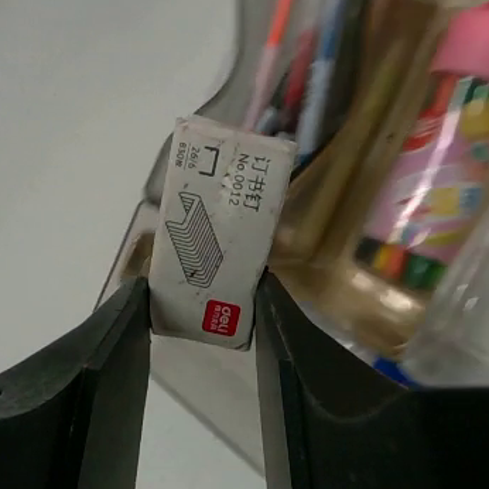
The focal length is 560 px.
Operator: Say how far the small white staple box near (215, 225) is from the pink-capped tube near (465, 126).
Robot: 137mm
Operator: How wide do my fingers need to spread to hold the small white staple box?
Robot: 26mm
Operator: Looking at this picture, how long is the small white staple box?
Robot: 51mm
